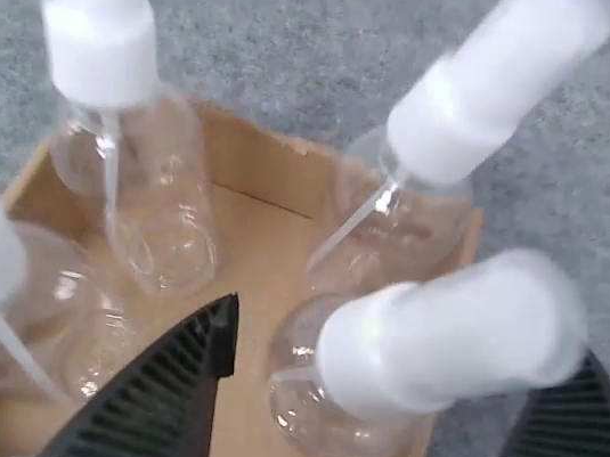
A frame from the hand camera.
> Could you tell me how far apart the spot at (276, 305) and the spot at (254, 38) really are? (in cm)
16.8 cm
> What's the length of the vector from the spot at (526, 143) to the spot at (598, 291)? (in cm)
9.0 cm
> Work out how far the spot at (457, 35) is from the camera's viewpoint. (in cm)
32.6 cm
> the camera and the spot at (254, 38) more than 24 cm apart? (yes/no)
yes
> does the camera sit more than 70 cm from the spot at (526, 143)
(yes/no)
no
